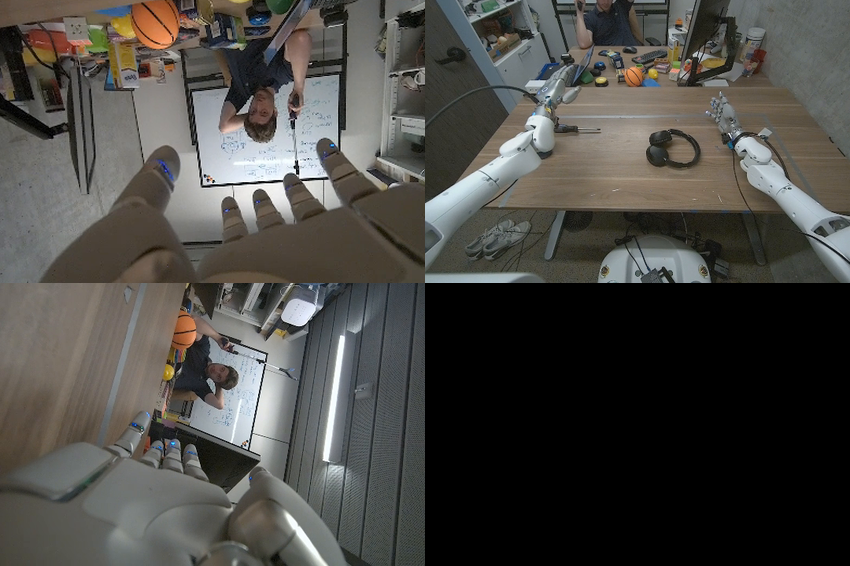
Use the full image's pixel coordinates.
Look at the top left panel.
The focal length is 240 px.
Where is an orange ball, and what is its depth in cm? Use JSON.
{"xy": [154, 24], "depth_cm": 53.7}
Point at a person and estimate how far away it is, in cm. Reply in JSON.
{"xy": [259, 93], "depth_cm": 141.6}
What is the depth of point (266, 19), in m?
0.76
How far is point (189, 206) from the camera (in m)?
2.50
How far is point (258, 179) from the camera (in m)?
2.08
